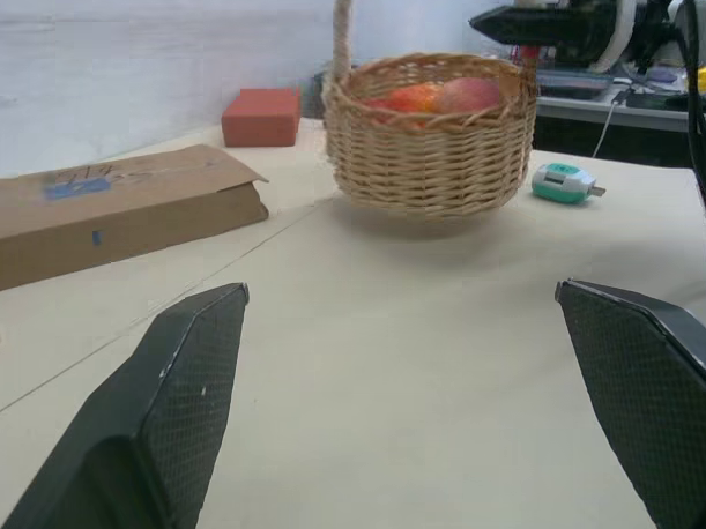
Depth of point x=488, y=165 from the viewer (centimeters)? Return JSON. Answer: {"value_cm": 38.5}
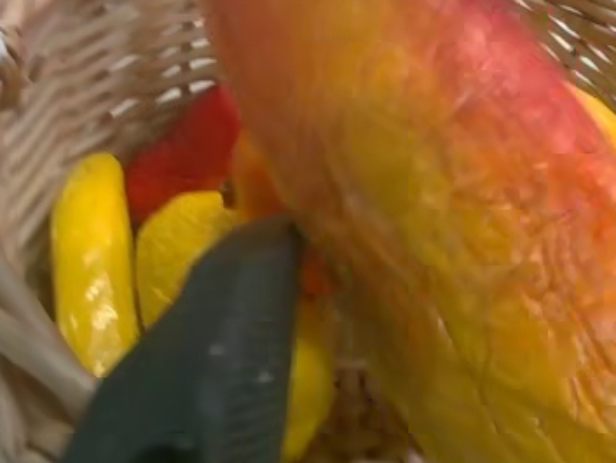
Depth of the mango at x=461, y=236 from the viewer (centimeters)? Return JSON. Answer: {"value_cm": 7.7}
